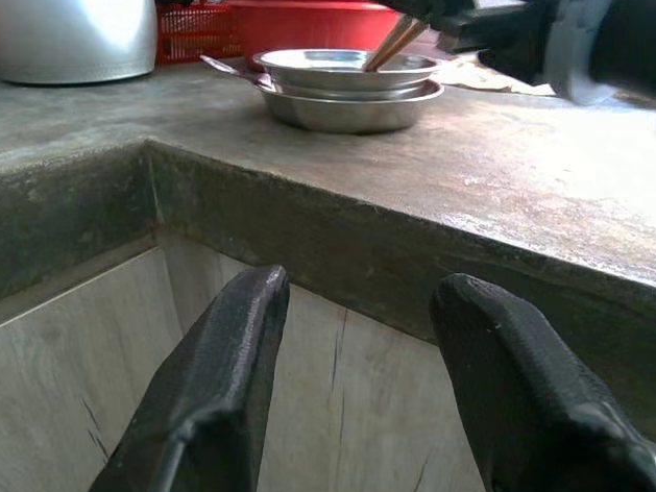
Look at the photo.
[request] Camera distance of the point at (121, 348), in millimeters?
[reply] The depth is 361 mm.
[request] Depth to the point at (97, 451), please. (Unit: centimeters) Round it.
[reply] Close to 37 cm.
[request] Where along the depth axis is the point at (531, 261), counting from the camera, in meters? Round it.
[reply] About 0.19 m.
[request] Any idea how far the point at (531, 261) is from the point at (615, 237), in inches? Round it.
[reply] About 2 in.
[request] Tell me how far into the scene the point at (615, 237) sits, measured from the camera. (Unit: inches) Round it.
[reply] The depth is 8 in.
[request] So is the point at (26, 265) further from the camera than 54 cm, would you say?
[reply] No.
